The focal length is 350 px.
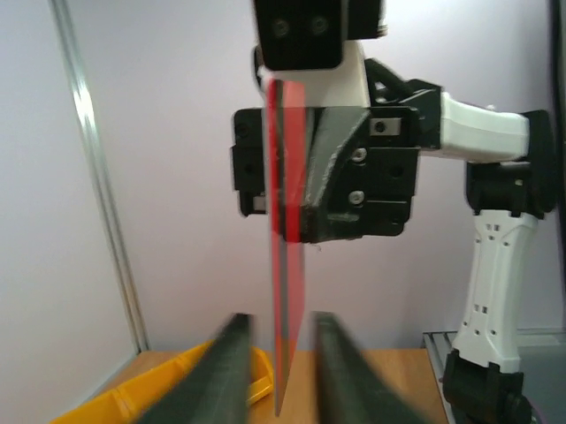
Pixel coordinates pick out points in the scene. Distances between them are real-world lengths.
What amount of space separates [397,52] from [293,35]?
0.581m

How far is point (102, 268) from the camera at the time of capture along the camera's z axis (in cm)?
85.1

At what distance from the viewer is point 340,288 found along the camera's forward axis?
782 millimetres

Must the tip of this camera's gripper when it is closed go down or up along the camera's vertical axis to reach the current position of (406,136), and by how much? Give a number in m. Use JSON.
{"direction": "up", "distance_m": 0.072}

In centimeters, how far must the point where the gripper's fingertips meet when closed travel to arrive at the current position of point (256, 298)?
76.0

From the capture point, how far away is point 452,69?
0.639 metres

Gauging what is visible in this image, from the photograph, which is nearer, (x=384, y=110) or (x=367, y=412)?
(x=367, y=412)

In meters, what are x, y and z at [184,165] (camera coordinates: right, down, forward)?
(-0.226, -0.103, 0.817)

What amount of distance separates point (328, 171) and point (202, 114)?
0.707 metres

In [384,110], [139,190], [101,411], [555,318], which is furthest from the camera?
[139,190]

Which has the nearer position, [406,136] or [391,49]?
[406,136]

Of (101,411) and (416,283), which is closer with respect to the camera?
(101,411)

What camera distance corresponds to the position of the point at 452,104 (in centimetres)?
31.9

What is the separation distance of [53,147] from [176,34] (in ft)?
1.206

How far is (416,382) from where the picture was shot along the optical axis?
62.4 cm

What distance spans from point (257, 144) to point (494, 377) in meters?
0.407

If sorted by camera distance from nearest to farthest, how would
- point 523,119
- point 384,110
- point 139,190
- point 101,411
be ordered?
point 384,110 < point 523,119 < point 101,411 < point 139,190

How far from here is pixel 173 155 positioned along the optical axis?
2.683 ft

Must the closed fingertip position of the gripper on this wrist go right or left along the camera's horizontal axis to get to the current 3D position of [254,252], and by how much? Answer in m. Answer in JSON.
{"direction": "left", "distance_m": 0.062}

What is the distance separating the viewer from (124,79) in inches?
31.80

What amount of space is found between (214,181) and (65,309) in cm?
42.4

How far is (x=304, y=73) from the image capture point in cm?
17.2

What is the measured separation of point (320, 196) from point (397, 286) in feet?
2.302

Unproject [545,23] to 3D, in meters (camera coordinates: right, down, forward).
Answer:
(0.458, -0.322, 0.594)

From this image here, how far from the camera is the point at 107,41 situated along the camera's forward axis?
0.798 meters

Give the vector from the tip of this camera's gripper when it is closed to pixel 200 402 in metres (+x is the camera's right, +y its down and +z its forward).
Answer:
(-0.013, -0.003, -0.041)

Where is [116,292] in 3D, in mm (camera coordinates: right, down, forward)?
(-423, 215, 888)
